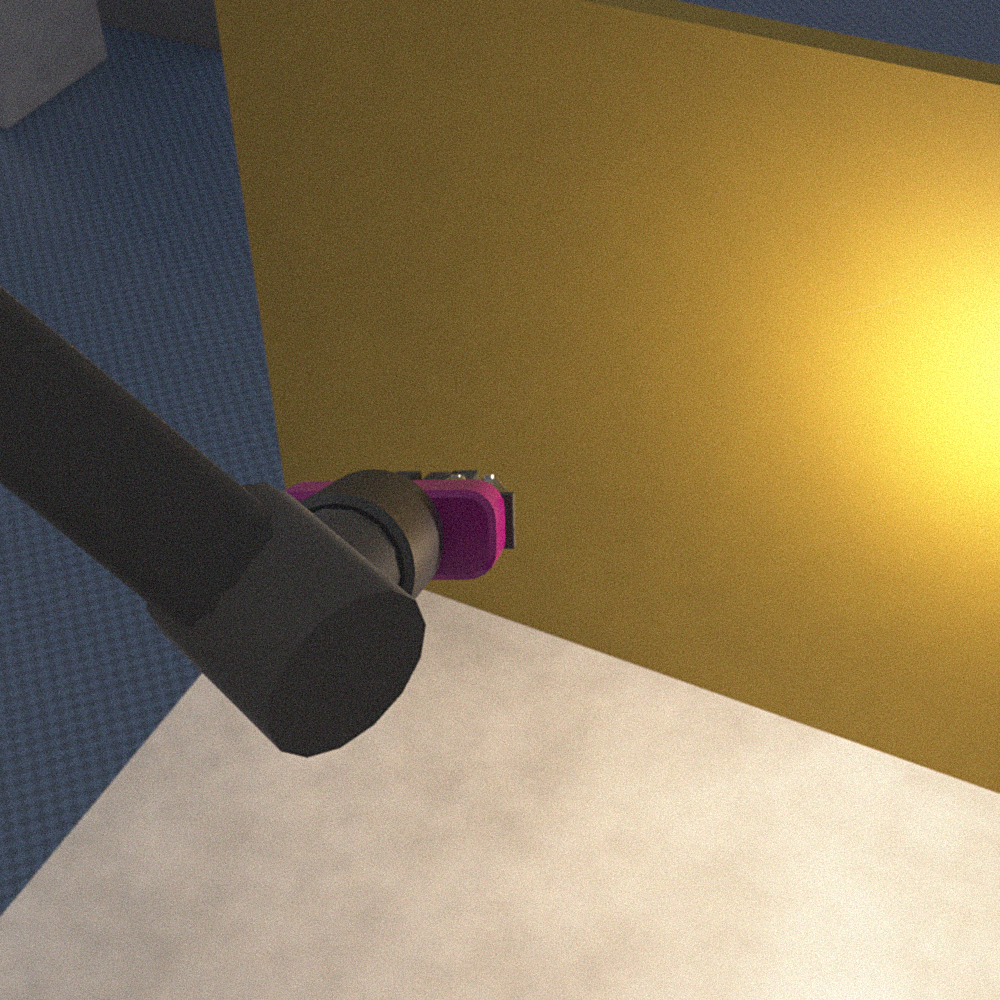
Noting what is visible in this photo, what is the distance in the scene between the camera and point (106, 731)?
2.050 meters

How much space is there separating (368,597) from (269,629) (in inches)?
1.14

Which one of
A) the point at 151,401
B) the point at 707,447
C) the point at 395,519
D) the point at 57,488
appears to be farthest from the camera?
the point at 151,401

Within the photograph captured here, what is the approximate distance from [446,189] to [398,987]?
478mm

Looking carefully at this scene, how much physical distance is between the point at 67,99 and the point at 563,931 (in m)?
2.725

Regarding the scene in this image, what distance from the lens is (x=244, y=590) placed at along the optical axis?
44.8 centimetres

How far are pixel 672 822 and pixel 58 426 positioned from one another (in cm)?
67.5

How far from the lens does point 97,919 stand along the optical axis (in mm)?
986

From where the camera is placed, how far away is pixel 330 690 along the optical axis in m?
0.455

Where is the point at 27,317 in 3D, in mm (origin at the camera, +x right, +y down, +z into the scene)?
(-137, -53, 456)

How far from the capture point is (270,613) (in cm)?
44.2

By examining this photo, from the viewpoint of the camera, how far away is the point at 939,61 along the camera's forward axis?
76.1 centimetres

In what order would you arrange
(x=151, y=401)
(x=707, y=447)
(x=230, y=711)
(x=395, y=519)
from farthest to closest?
1. (x=151, y=401)
2. (x=230, y=711)
3. (x=707, y=447)
4. (x=395, y=519)

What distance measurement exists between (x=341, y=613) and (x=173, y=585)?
0.169ft

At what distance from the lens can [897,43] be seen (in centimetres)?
340.9

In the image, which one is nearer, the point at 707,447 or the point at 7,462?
the point at 7,462

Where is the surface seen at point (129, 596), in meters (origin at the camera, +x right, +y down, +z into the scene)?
(-0.524, 0.136, 2.228)

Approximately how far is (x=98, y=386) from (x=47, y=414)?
0.059 ft

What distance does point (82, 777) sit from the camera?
1.997 metres

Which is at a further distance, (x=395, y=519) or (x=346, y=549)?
(x=395, y=519)

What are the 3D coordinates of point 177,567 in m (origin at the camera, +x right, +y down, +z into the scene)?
(-0.092, 0.019, 0.450)

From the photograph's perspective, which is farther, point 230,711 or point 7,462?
point 230,711

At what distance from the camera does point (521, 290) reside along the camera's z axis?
0.959m
